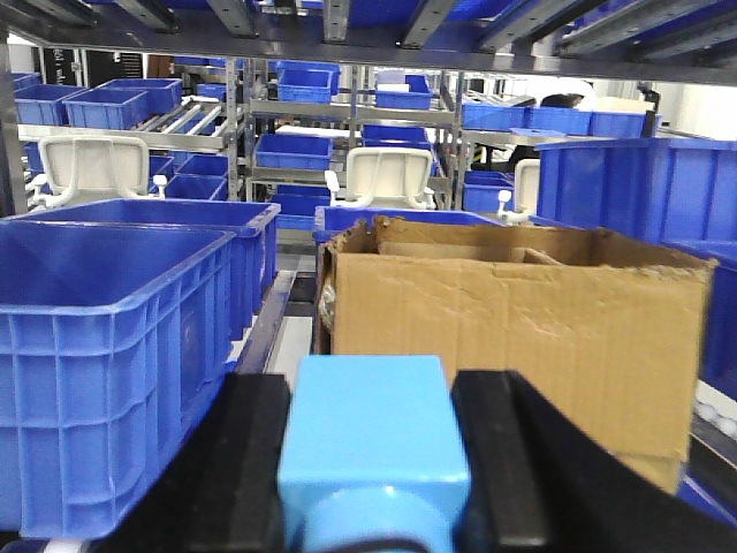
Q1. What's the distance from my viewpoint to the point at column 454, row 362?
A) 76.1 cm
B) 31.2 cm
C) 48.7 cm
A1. C)

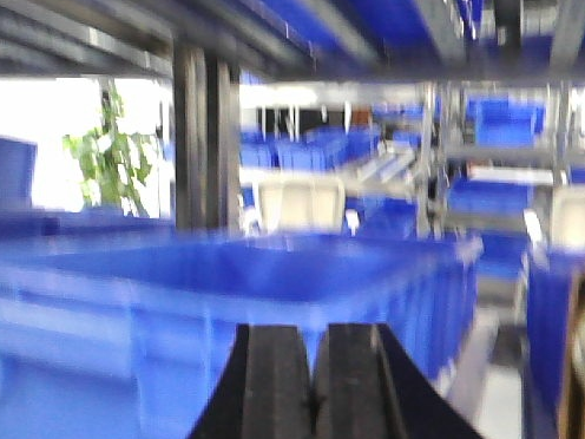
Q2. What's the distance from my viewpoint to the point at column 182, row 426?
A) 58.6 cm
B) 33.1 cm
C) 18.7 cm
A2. B)

